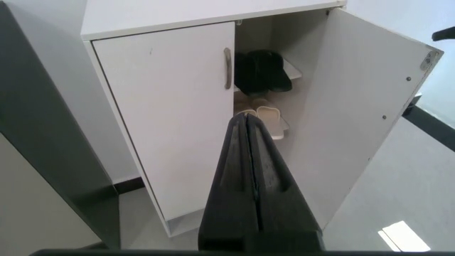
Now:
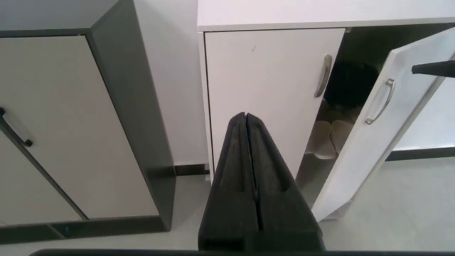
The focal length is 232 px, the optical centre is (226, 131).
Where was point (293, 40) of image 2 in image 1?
[188, 38]
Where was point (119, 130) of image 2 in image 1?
[22, 160]
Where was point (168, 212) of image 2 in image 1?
[114, 235]
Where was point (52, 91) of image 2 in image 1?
out of view
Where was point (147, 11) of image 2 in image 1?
[37, 25]
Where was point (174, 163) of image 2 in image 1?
[113, 182]
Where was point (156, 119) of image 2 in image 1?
[77, 140]
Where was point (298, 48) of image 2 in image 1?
[195, 45]
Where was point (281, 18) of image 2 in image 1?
[171, 18]
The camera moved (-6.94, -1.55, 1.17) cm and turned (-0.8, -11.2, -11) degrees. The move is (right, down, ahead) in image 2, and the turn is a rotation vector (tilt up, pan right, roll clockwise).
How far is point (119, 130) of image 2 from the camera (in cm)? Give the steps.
Same point in image 1: (22, 160)
Lens distortion: small
Without the rotation = (22, 160) rotated by (0.8, 11.2, 11) degrees = (90, 123)
Shift in x = 90 − 119 = -29 px
Pixels from centre = 90 − 226 = -136 px
Depth = (focal length × move right − pixels from centre × move ahead) / shift = (232 × (-6.94) − (-136) × 1.17) / (-29) = (-1610.08 − (-159.12)) / (-29) = -1450.96 / (-29) = 50.0 cm
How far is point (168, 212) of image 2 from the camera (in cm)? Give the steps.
Same point in image 1: (114, 235)
Lens distortion: small
Without the rotation = (114, 235) rotated by (0.8, 11.2, 11) degrees = (150, 206)
Shift in x = 150 − 168 = -18 px
Pixels from centre = 150 − 226 = -76 px
Depth = (focal length × move right − pixels from centre × move ahead) / shift = (232 × (-6.94) − (-76) × 1.17) / (-18) = (-1610.08 − (-88.92)) / (-18) = -1521.16 / (-18) = 84.5 cm
